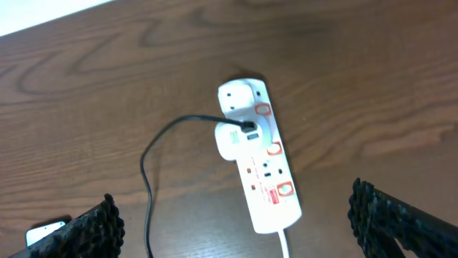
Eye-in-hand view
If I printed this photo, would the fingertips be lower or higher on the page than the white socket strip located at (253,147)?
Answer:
lower
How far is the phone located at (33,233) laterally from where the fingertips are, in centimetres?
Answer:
left 30.3 cm
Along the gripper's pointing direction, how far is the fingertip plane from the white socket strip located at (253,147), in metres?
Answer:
0.175 m
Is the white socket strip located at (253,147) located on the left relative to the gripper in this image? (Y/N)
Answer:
N
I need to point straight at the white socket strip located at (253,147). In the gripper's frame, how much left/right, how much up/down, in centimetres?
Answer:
right 3.1 cm; down 6.8 cm
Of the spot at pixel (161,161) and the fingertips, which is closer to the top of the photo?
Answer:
the spot at pixel (161,161)
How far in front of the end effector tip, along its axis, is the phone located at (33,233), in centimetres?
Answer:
18.5 cm
